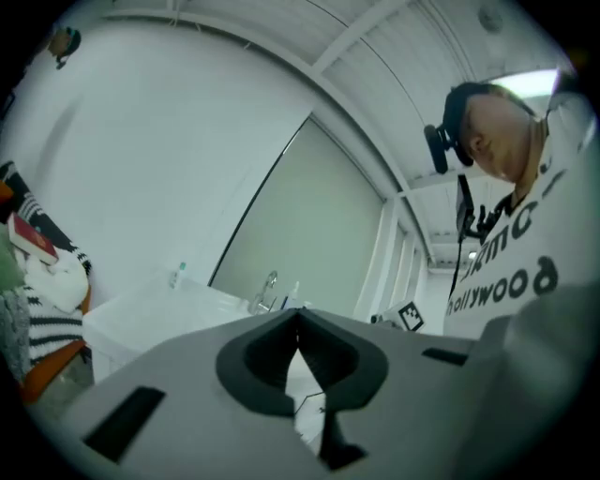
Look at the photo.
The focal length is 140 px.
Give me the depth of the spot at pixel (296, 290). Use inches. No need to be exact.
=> Its depth is about 31 inches.
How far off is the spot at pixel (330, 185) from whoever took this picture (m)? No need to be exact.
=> Estimated at 1.30 metres.
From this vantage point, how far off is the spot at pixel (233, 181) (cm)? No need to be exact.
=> 70 centimetres, roughly.
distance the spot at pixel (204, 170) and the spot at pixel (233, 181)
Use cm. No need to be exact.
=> About 17 centimetres apart.
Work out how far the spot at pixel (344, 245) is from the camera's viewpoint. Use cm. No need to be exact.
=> Depth: 139 centimetres.
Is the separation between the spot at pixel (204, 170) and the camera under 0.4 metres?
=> No.
